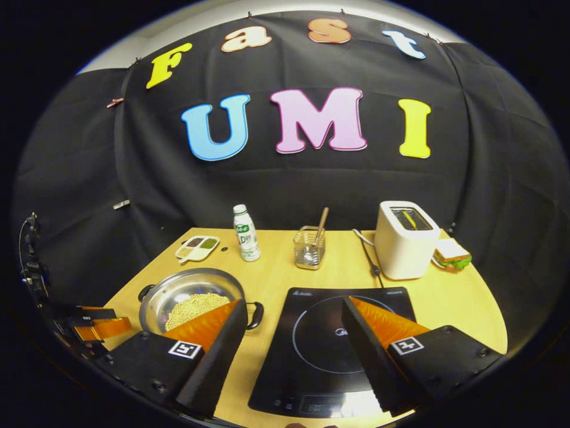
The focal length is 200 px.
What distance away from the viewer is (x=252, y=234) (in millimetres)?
597

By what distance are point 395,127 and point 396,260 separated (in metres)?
0.64

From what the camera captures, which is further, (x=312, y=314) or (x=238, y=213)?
(x=238, y=213)

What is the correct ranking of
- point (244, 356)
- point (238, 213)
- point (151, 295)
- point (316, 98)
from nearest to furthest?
point (244, 356) → point (151, 295) → point (238, 213) → point (316, 98)

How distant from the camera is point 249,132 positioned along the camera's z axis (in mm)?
748

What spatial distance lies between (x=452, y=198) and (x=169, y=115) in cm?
155.6

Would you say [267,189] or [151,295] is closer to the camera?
[151,295]

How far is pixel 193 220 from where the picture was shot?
95.4cm

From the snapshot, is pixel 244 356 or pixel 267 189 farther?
pixel 267 189

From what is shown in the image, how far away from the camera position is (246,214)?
0.58 meters

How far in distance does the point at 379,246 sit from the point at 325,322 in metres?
0.34

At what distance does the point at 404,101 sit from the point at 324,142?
46.4 cm

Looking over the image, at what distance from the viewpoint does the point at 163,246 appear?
1.03 metres

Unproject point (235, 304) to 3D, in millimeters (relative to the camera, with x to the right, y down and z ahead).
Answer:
(-39, 78, 127)

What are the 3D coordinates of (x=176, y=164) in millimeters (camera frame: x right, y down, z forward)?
(-557, -291, 831)

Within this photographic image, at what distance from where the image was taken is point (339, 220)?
0.89 metres

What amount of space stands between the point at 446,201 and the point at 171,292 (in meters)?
1.25

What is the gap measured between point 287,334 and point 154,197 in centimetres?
103.8

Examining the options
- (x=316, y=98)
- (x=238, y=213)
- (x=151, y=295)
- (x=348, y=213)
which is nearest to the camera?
(x=151, y=295)

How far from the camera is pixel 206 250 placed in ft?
2.21

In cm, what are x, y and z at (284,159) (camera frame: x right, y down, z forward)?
(-0.3, -26.6, 79.2)

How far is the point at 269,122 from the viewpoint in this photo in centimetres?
72.1

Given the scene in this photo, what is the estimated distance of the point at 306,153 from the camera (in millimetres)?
771
